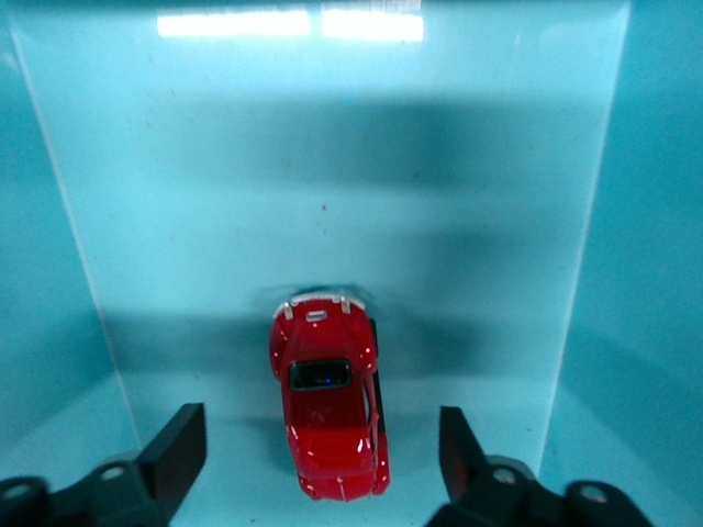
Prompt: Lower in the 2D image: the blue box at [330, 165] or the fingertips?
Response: the fingertips

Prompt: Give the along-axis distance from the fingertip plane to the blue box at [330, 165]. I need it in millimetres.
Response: 17 millimetres

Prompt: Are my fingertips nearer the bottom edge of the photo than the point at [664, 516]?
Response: no

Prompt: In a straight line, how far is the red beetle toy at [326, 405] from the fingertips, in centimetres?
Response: 0.5 centimetres

